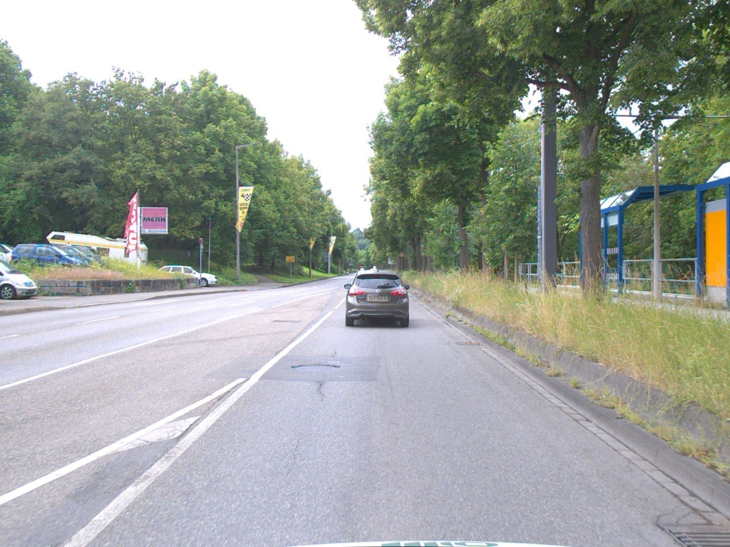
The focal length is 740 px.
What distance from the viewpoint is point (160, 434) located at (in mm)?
6804

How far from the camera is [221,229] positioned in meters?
65.9

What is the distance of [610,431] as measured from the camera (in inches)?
279

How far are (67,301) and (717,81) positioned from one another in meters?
27.0

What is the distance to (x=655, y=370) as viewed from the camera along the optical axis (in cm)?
745

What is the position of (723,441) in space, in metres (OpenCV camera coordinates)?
(2.57, 1.15, 5.17)

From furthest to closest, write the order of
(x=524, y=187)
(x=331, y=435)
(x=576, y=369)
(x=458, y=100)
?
1. (x=524, y=187)
2. (x=458, y=100)
3. (x=576, y=369)
4. (x=331, y=435)

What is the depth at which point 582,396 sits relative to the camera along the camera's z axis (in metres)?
8.32

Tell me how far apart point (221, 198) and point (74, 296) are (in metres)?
29.2

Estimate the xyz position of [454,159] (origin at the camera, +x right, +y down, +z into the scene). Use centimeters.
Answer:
(368, -450, 3025)

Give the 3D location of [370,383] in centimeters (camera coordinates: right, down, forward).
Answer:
(8, 143, 1006)

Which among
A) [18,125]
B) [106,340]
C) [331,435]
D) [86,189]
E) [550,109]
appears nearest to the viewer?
[331,435]

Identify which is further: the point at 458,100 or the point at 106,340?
the point at 458,100

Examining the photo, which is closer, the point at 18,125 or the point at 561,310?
the point at 561,310

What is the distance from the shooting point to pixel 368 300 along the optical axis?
63.5 feet

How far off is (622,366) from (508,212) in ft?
58.4

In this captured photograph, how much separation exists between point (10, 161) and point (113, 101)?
30.6ft

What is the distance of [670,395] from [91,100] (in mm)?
63072

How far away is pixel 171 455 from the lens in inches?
243

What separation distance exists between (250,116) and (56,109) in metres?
20.9

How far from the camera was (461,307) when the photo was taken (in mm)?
24147

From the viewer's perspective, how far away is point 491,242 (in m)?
26.4

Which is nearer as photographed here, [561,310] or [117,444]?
[117,444]
